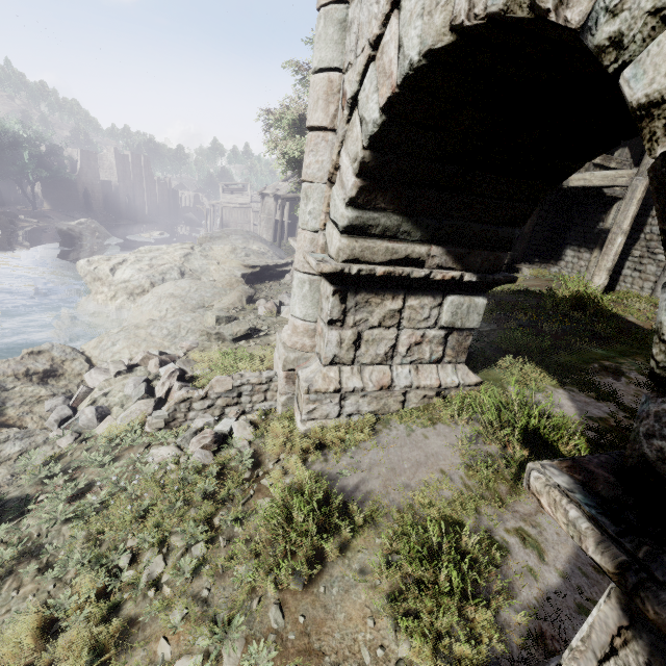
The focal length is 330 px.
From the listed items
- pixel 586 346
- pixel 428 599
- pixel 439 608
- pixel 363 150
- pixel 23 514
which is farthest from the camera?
pixel 586 346

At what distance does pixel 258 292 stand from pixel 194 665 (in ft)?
41.5

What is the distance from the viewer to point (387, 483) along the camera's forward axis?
4.05 m

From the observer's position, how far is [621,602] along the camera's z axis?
44.3 inches

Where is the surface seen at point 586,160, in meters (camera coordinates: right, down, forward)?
(2.77, -1.88, 3.64)

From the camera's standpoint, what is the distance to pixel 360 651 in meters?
2.58

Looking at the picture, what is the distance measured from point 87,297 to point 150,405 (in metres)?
12.4

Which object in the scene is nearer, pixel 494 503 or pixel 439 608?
pixel 439 608

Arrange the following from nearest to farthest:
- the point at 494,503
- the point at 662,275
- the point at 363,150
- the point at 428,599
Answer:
1. the point at 428,599
2. the point at 363,150
3. the point at 494,503
4. the point at 662,275

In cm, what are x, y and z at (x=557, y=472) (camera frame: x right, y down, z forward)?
(74, 46, 110)

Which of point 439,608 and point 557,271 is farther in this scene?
point 557,271

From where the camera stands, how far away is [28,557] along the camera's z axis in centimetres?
379

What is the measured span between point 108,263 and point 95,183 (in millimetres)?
58135

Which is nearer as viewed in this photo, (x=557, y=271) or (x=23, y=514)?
(x=23, y=514)

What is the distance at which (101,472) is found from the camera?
4824mm

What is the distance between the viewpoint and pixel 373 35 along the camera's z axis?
114 inches

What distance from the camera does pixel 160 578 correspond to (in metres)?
3.34

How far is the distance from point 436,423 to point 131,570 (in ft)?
13.2

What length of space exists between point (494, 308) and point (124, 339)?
1068 centimetres

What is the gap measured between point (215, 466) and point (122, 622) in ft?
5.61

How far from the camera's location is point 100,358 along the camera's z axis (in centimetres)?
856

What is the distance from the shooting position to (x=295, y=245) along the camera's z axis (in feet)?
17.9

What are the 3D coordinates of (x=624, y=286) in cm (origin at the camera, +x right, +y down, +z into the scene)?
(1004, -159, 1145)
